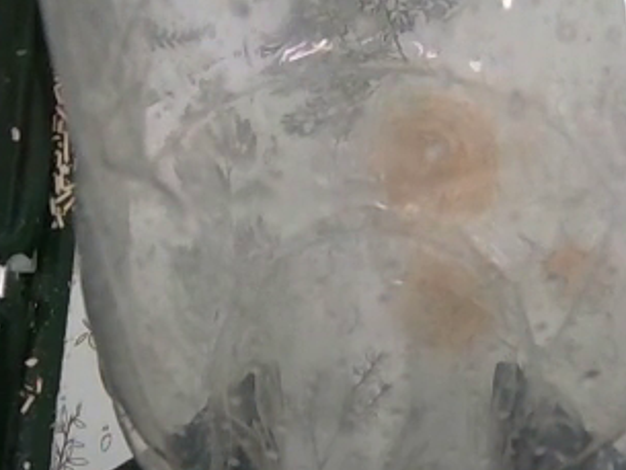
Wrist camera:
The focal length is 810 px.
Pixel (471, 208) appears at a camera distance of 23.4 centimetres.
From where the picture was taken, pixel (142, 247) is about 25.4 centimetres away.
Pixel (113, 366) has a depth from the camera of 25.1 centimetres.
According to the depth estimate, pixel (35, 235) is 26.8 centimetres from the camera.
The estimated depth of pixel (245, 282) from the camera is 24.3 centimetres.
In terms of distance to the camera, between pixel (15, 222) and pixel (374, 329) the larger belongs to pixel (15, 222).
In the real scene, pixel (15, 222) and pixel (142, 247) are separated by 4.5 centimetres, point to point.
